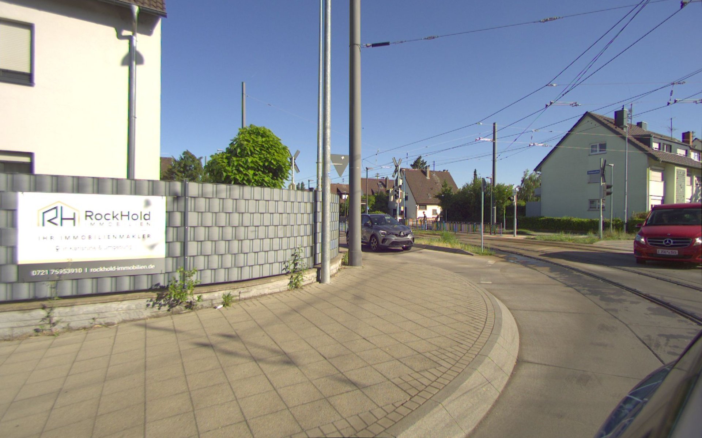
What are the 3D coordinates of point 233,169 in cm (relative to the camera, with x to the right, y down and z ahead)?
(-260, -100, 837)

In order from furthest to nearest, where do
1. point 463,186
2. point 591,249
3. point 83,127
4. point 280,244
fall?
point 463,186
point 591,249
point 83,127
point 280,244

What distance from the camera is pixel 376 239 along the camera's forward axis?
1550 centimetres

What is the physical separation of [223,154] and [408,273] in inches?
199

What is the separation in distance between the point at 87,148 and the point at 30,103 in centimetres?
143

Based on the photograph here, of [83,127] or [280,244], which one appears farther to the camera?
[83,127]

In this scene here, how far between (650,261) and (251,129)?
12736mm

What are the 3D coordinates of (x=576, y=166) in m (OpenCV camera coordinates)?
(24.33, -4.86, 38.30)

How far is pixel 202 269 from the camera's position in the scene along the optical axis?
17.0 feet

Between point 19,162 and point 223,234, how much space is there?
7.22m

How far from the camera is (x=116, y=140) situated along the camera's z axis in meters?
9.41

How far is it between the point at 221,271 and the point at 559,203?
4283 cm

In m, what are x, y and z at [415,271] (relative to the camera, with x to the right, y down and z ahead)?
(1.60, 1.26, 8.33)

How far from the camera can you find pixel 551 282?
8.13 metres

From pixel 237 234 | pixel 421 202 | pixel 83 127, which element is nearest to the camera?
pixel 237 234

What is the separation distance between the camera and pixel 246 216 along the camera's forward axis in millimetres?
5565

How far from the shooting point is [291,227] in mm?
6369

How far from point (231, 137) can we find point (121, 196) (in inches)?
171

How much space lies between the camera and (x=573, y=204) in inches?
1516

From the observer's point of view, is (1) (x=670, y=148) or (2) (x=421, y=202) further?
(2) (x=421, y=202)

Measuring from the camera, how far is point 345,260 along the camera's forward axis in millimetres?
9672

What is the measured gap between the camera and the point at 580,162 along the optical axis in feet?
125

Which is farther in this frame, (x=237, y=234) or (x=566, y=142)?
(x=566, y=142)
